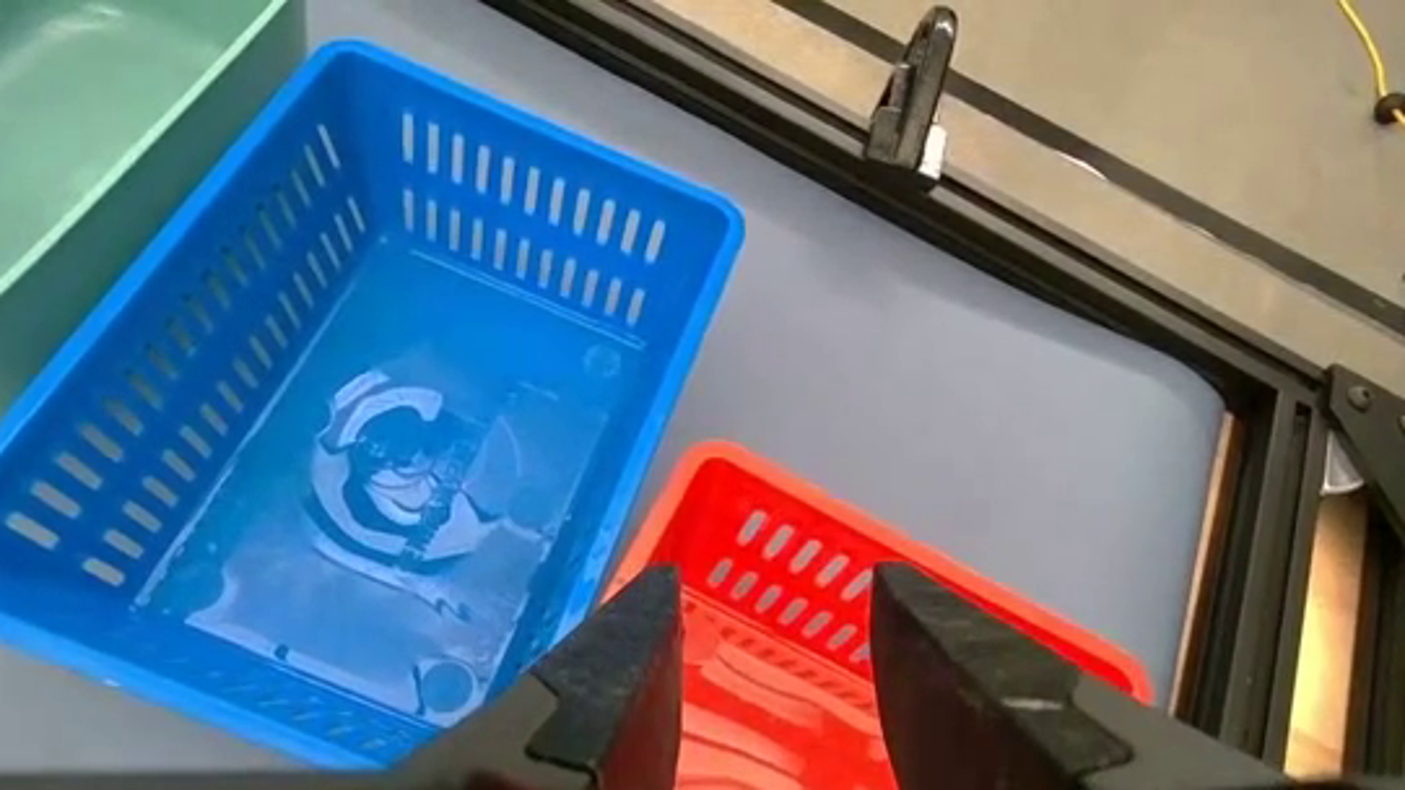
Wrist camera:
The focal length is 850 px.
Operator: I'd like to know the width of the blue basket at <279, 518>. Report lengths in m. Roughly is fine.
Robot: 0.11 metres
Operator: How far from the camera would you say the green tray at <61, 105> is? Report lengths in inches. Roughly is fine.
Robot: 9 inches
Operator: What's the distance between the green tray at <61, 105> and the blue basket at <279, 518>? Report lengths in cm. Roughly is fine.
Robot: 14 centimetres
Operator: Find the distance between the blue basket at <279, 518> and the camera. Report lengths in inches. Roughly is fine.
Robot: 8 inches
